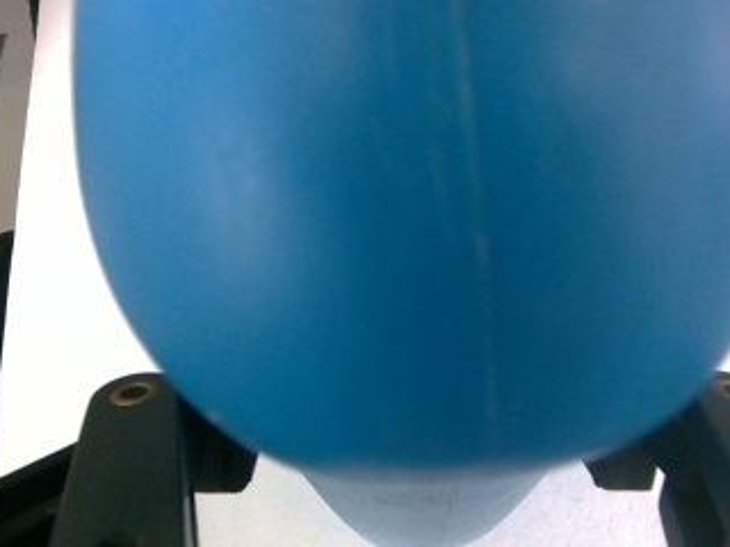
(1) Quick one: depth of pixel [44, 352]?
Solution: 20.5cm
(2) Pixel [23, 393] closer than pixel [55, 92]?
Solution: yes
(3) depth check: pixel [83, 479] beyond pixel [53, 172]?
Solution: no
